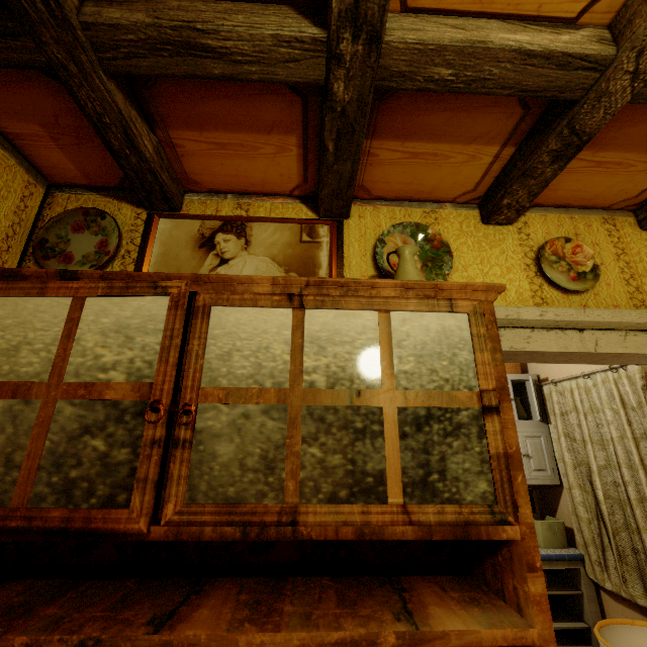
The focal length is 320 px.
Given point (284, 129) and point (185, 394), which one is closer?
point (185, 394)

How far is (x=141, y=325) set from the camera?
863 mm

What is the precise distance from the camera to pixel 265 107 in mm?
1222

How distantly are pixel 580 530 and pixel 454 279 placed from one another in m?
3.01

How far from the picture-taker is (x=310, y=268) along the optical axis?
1517 mm

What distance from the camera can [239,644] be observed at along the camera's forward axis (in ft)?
2.26

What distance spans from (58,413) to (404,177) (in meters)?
1.57

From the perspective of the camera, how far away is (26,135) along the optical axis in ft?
4.41

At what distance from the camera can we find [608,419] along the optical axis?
2.69 meters

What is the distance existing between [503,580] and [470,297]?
30.2 inches

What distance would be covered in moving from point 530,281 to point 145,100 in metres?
1.81

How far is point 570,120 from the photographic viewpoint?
44.4 inches

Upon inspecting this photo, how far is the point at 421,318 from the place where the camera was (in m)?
0.97

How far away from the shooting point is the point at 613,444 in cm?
264

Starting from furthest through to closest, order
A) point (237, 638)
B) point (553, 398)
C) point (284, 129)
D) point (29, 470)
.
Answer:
point (553, 398), point (284, 129), point (29, 470), point (237, 638)

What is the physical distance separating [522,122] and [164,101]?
4.51 ft

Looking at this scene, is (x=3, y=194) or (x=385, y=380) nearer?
(x=385, y=380)

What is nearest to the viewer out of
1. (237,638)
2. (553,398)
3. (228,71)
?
(237,638)

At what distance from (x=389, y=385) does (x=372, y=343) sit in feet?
0.42

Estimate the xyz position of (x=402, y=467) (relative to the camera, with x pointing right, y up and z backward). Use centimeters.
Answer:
(20, -37, -83)

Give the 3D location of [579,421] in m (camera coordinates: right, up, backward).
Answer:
(2.34, -0.89, -2.95)

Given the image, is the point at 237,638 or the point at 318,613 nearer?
the point at 237,638

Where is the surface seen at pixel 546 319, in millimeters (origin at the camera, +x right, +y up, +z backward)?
(975, 15, -1415)
